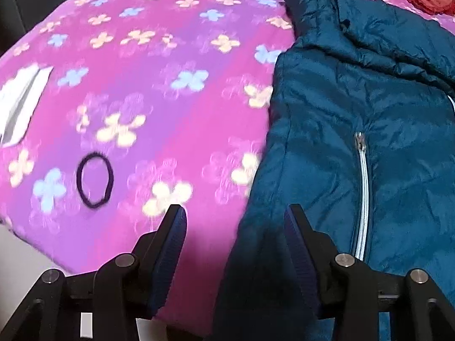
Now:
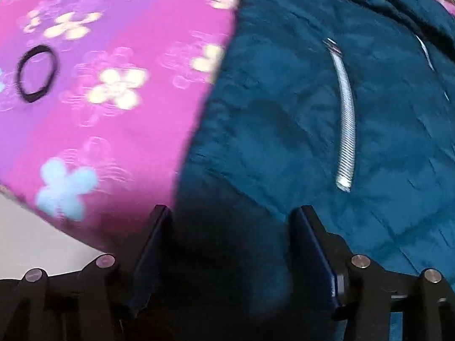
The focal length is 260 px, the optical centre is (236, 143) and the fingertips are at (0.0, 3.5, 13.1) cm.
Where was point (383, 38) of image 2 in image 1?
[409, 116]
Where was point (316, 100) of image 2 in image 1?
[337, 215]
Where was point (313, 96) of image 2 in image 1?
[334, 211]
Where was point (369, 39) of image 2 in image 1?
[396, 123]
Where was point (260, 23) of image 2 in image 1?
[290, 129]
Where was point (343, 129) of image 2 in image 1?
[356, 244]
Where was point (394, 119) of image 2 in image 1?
[407, 221]
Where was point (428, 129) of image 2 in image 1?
[442, 222]
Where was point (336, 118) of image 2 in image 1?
[352, 233]
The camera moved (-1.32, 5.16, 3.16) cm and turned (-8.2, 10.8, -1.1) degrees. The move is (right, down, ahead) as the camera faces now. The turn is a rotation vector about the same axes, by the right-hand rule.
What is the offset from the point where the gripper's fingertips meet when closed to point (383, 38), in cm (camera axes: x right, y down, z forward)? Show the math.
Same point in image 1: (409, 116)
Lens distortion: too large to triangulate
Depth ≈ 22.7 cm
Right of the camera ≈ 15.5 cm
Down from the camera ≈ -11.2 cm
From the fingertips = (right, down, depth) - fingertips = (15.5, -11.2, 22.7) - (0.0, 3.5, 13.1) = (15.5, -14.7, 9.6) cm
Between the fingers? no
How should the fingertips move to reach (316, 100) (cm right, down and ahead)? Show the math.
Same point in image 1: (337, 215)
Lens distortion: too large to triangulate
Depth ≈ 14.8 cm
Right of the camera ≈ 4.8 cm
Down from the camera ≈ -2.6 cm
From the fingertips = (right, down, depth) - fingertips = (4.8, -2.6, 14.8) - (0.0, 3.5, 13.1) = (4.8, -6.1, 1.7) cm
Between the fingers? no
